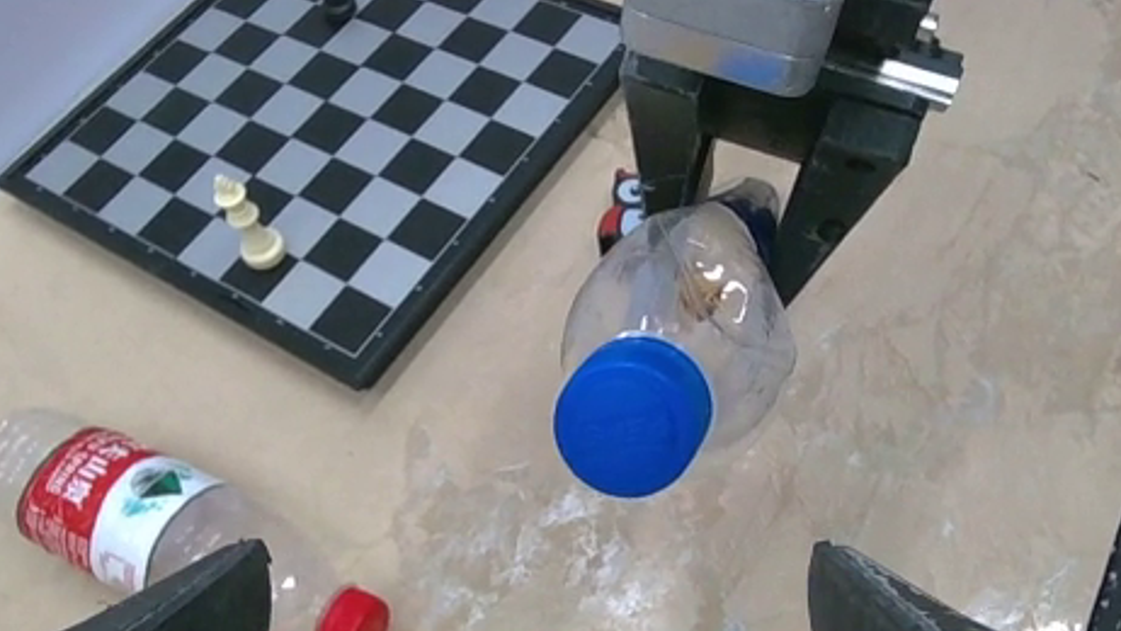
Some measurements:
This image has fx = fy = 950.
1. If the photo is rotated 90 degrees clockwise, which ends up farther right: the bottle seen at 678,304 or the blue cap seen at 634,411?
the bottle
2. Which way should a virtual pan shift the view, left or right, so that the chessboard seen at 391,134 drifts toward the edge?
right
